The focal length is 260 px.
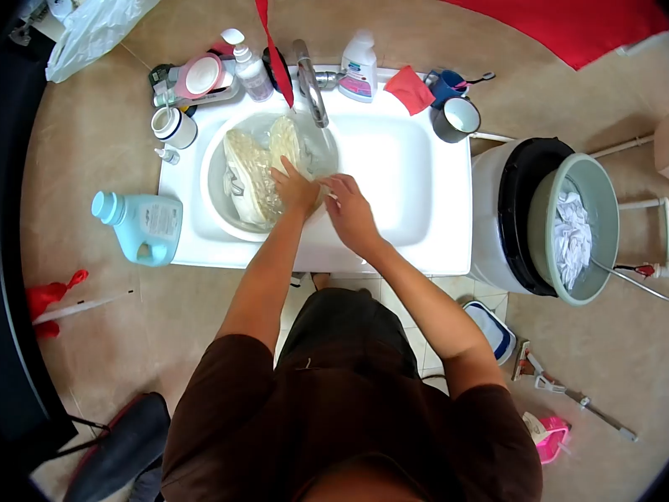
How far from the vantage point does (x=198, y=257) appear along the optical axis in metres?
0.659

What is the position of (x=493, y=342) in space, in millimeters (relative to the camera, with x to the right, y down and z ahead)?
(1075, 643, 1424)

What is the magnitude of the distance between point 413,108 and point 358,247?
407mm

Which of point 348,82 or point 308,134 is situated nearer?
point 348,82

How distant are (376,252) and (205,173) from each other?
463mm

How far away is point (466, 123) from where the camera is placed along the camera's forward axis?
53.9 cm

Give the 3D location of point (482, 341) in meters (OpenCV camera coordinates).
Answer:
(0.212, 0.135, 0.313)

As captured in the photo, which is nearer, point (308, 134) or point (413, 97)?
point (413, 97)

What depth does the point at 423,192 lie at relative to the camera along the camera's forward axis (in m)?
0.594

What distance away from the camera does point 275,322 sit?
1.199 feet

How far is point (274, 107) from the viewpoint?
56.3cm

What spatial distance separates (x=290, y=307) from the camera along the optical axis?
1170 mm

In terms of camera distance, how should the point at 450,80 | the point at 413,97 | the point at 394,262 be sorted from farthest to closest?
the point at 413,97, the point at 450,80, the point at 394,262

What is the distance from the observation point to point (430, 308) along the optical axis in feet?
1.167

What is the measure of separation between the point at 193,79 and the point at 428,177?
2.012ft

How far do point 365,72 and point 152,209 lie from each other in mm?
530

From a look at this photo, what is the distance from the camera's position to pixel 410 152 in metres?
0.618

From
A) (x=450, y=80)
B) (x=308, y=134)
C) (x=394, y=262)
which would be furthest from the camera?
(x=308, y=134)

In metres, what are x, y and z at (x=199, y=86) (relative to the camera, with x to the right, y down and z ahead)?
(-0.303, -0.356, 0.422)

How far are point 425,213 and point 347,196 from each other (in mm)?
282

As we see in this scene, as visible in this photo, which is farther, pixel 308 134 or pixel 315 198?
pixel 308 134

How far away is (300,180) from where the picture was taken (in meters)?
0.555

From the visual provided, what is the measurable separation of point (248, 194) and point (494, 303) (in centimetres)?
158.1
